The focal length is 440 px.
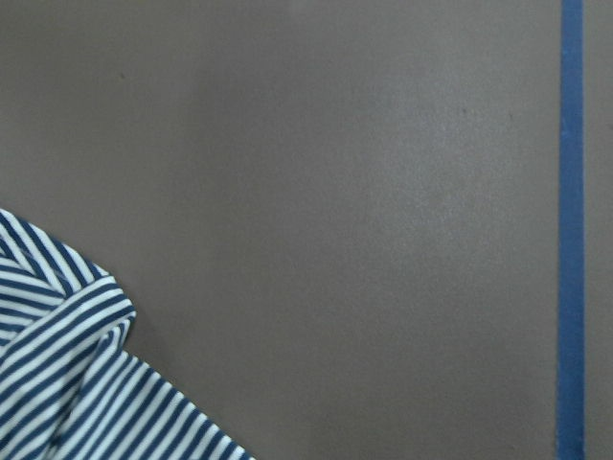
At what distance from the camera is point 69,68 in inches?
9.01

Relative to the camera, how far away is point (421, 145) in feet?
0.669

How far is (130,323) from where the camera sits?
18.5cm

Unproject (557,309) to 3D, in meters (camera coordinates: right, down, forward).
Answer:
(0.100, 0.032, 0.177)

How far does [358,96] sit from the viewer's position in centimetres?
21.4

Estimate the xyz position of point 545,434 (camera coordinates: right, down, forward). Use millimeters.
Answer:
(88, 76, 163)

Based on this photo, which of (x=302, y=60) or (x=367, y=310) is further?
(x=302, y=60)

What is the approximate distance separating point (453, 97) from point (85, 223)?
181 mm

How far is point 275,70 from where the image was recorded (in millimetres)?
221

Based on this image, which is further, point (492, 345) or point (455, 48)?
point (455, 48)

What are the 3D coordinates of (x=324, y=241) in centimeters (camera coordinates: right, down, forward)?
(0.7, 0.6, 19.2)

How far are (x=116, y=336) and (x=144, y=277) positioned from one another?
28 millimetres

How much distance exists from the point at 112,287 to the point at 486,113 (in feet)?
0.606

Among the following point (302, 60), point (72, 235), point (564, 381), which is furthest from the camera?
point (302, 60)

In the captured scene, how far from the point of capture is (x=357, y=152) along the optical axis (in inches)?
8.05

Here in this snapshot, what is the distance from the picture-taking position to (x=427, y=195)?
19.6 cm

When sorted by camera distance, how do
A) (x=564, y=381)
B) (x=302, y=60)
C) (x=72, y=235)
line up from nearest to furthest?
(x=564, y=381) → (x=72, y=235) → (x=302, y=60)

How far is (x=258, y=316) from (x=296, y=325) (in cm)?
1.6

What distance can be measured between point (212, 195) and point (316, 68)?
0.082m

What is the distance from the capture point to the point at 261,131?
0.211 meters

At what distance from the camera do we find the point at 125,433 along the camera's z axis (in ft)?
0.550

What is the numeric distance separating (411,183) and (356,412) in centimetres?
9.9
